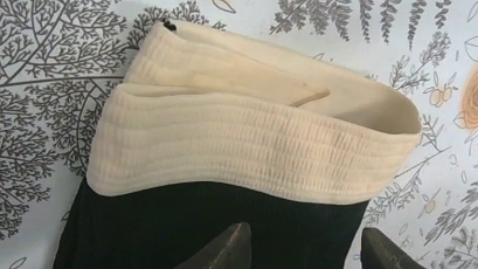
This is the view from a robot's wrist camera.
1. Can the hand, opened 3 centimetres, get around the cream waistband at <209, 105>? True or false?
False
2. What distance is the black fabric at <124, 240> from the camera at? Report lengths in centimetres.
About 15.9 centimetres.
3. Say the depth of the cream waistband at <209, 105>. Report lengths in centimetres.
Its depth is about 14.4 centimetres.
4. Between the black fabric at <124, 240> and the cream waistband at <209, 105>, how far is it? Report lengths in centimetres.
I get 5.7 centimetres.
